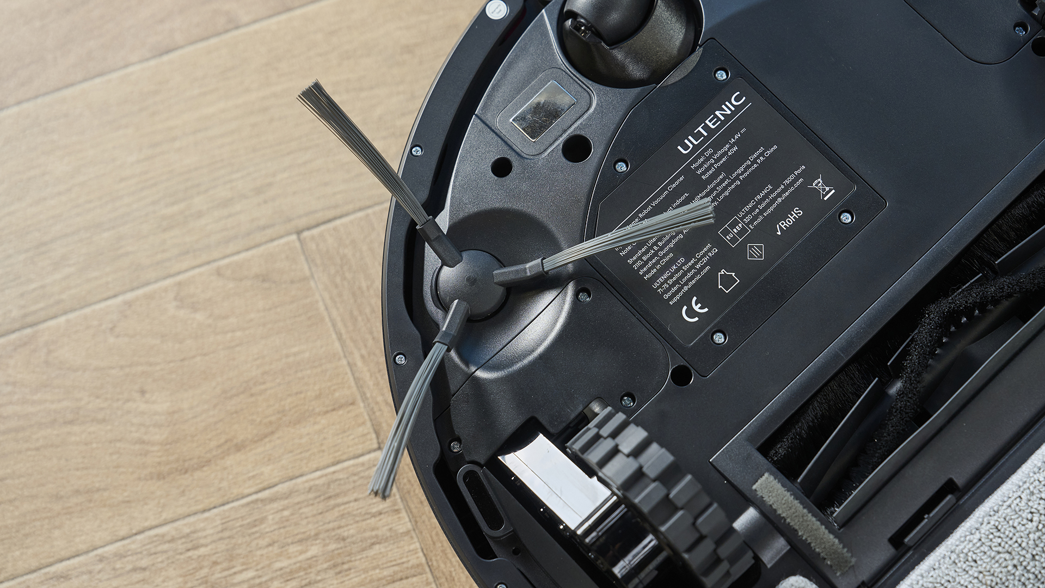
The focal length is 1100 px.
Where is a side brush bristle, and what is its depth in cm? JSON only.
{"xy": [405, 424], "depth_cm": 33.7}
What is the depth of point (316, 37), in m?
0.52
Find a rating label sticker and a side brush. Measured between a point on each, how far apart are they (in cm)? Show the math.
Rating label sticker: at (742, 198), depth ~ 37.9 cm
Side brush: at (610, 242), depth ~ 35.0 cm
Offset in the image plane ~ 5.0 cm
Depth offset = 37.9 - 35.0 = 2.9 cm
Distance = sqrt(offset in the image plane**2 + depth offset**2) = sqrt(5.0**2 + 2.9**2) = 5.8 cm
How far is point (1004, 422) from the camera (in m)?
0.34
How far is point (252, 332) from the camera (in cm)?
48.2
